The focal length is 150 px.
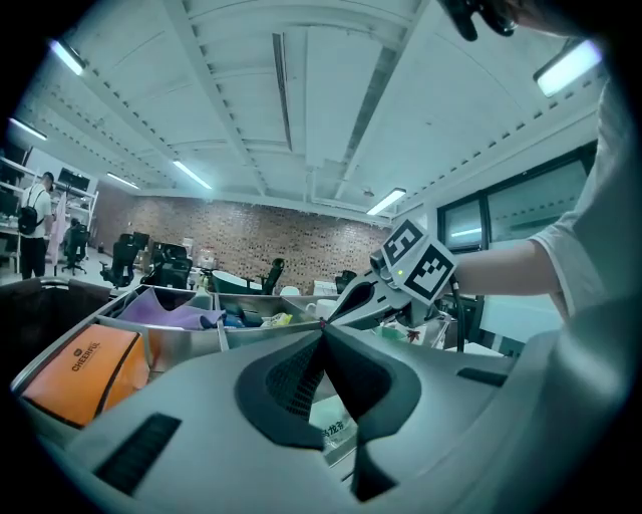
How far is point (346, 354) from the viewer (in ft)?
0.261

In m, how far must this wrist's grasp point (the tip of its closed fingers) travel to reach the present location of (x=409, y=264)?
0.100

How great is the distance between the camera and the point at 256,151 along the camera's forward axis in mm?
2142

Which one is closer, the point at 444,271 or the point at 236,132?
the point at 444,271

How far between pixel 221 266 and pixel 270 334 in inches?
153.88

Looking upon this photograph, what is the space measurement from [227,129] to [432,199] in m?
3.537

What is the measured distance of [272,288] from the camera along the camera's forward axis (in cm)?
245.6

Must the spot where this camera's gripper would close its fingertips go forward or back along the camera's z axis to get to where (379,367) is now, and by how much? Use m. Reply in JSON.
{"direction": "back", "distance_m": 0.052}

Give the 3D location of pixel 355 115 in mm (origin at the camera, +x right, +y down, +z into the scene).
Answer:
(310, -1293, 1093)

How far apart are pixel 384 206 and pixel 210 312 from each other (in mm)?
3080

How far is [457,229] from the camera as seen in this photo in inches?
87.27

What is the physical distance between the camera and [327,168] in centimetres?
241.3

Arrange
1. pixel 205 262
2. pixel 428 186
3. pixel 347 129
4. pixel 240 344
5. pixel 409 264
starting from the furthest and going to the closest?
pixel 205 262
pixel 428 186
pixel 347 129
pixel 240 344
pixel 409 264

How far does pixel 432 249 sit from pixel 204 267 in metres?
4.126

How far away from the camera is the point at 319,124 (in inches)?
49.37

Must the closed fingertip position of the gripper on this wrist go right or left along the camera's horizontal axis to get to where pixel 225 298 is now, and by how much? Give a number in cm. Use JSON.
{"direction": "left", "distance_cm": 29.5}

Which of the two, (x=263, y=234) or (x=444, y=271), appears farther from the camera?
(x=263, y=234)

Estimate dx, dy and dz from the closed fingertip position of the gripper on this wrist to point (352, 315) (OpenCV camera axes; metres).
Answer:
(0.034, 0.031, 0.090)

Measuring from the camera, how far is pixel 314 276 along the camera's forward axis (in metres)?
3.654

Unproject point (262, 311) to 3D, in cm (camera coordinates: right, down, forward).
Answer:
(-19.9, 18.8, 46.7)

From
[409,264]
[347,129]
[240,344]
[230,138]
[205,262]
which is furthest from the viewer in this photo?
[205,262]

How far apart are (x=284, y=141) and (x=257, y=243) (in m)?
2.366

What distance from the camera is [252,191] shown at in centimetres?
346.1

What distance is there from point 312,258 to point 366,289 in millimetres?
3451

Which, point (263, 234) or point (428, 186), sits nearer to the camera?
point (428, 186)

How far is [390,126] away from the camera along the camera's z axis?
1.378 metres

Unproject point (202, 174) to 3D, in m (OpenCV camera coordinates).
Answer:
(-2.812, -1.900, 2.744)
